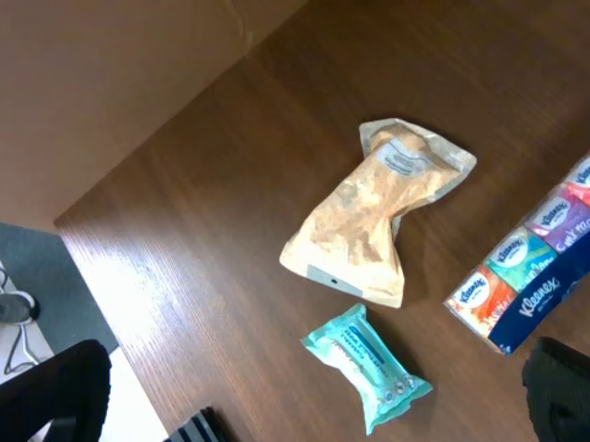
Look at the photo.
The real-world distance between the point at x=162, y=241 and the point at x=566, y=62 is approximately 54.9 centimeters.
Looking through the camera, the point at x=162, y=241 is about 54.8 centimeters away.
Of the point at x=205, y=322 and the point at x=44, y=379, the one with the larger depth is the point at x=205, y=322.
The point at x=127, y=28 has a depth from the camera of 45.7 centimeters.
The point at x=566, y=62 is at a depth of 43.9 centimeters.
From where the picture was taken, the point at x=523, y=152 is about 43.0 centimeters away.
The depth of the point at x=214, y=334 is 49.3 centimeters.
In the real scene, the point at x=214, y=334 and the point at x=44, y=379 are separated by 43.9 centimeters, point to point.
